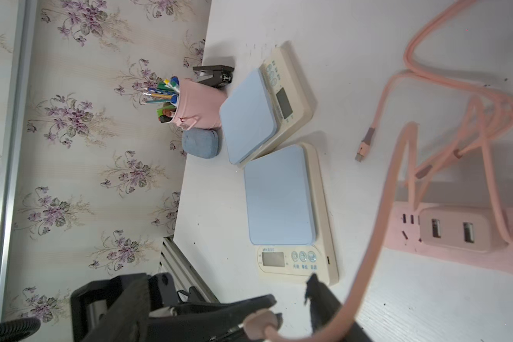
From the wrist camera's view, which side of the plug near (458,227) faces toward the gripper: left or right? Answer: left
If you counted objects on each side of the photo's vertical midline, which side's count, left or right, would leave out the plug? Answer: left
